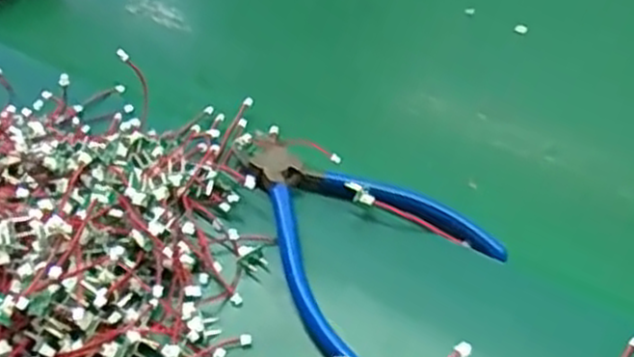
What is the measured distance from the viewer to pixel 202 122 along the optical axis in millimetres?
437

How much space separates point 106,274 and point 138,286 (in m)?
0.018

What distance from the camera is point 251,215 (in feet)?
1.314

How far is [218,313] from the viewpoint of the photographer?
0.359 metres

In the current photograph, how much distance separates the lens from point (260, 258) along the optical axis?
0.375 meters

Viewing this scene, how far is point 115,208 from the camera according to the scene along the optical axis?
36.7 centimetres

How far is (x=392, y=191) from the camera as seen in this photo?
1.268 feet

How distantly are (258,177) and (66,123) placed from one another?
0.128m

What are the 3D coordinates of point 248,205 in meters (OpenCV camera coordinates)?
(-0.036, 0.014, 0.400)

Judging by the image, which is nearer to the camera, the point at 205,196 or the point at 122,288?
the point at 122,288

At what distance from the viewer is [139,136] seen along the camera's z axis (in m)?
0.419

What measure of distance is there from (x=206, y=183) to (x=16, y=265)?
0.109m

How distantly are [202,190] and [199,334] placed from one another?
0.083 meters

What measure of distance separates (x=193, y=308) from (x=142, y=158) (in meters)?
0.094

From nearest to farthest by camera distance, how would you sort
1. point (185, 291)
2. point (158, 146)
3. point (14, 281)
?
point (14, 281) → point (185, 291) → point (158, 146)

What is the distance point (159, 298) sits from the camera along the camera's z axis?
1.158ft

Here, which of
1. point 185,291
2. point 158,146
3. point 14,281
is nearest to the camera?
point 14,281

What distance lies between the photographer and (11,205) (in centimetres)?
34.2

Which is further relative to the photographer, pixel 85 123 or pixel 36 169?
pixel 85 123

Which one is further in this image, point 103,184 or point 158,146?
point 158,146

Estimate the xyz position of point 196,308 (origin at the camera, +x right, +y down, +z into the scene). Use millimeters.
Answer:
(-57, 61, 354)

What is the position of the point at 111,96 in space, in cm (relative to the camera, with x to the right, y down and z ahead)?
(-12.7, -5.0, 46.6)

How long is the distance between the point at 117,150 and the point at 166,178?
0.036m
